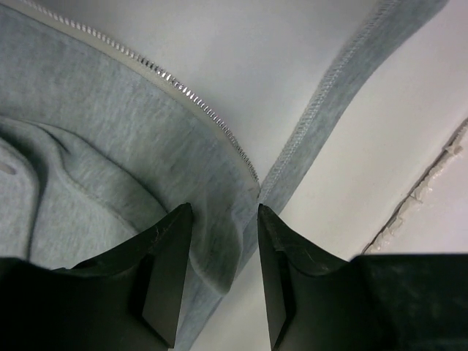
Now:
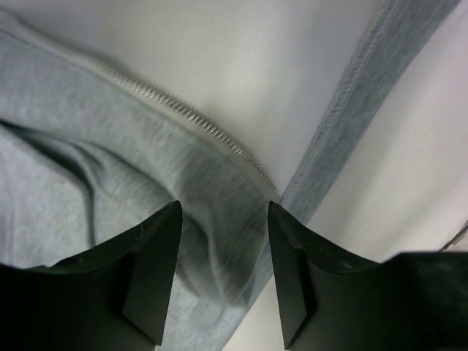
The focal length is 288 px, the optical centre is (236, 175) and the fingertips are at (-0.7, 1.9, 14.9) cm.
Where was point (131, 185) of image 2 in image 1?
[105, 170]
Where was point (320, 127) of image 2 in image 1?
[302, 118]
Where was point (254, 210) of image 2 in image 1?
[237, 195]
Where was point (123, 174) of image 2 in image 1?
[95, 158]
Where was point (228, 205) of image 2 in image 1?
[216, 189]
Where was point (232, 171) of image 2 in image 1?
[223, 156]
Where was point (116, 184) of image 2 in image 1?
[86, 168]
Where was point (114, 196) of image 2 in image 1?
[81, 181]
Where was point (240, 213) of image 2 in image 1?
[225, 196]
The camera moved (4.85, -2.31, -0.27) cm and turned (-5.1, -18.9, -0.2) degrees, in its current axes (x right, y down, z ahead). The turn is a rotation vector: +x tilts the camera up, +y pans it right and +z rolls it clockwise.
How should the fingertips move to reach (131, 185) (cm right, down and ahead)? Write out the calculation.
Same point in image 1: (105, 170)
Lens distortion: small
Corrected for the turn = (105, 170) rotated by (5.1, 18.9, 0.2) degrees = (208, 145)
Shift in x = 208 - 131 = 77 px
Pixels from centre = 208 - 236 = -28 px
Depth = (focal length × move right - pixels from centre × move ahead) / shift = (288 × 4.85 - (-28) × (-0.27)) / 77 = (1396.8 - 7.56) / 77 = 1389.24 / 77 = 18.0 cm
Right of the camera = (x - centre x) × depth / focal length = (131 - 236) × 18.0 / 288 = -6.6 cm
Down from the camera = (y - centre y) × depth / focal length = (185 - 175) × 18.0 / 288 = 0.6 cm
Offset = (right, down, depth) - fingertips = (-6.6, 0.6, 18.0) - (-0.7, 1.9, 14.9) = (-5.9, -1.3, 3.1) cm
Is that point where the fingertips would close? no
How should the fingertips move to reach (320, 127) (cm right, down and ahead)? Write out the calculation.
Same point in image 1: (302, 118)
Lens distortion: small
Corrected for the turn = (302, 118) rotated by (5.1, 18.9, 0.2) degrees = (418, 80)
Shift in x = 418 - 320 = 98 px
Pixels from centre = 418 - 236 = 182 px
Depth = (focal length × move right - pixels from centre × move ahead) / shift = (288 × 4.85 - 182 × (-0.27)) / 98 = (1396.8 - (-49.14)) / 98 = 1445.94 / 98 = 14.8 cm
Right of the camera = (x - centre x) × depth / focal length = (320 - 236) × 14.8 / 288 = 4.3 cm
Down from the camera = (y - centre y) × depth / focal length = (127 - 175) × 14.8 / 288 = -2.5 cm
Offset = (right, down, depth) - fingertips = (4.3, -2.5, 14.8) - (-0.7, 1.9, 14.9) = (5.0, -4.4, -0.1) cm
Is that point where the fingertips would close? no
